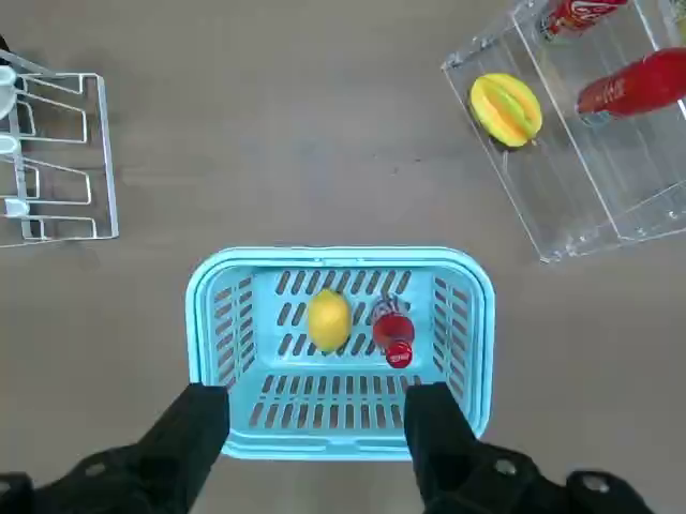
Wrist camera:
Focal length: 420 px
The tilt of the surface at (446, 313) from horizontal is 84°.
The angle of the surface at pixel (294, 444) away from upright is 25°.
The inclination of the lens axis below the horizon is 83°.
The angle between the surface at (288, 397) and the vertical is 5°.
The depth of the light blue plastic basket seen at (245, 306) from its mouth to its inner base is 0.180 metres.
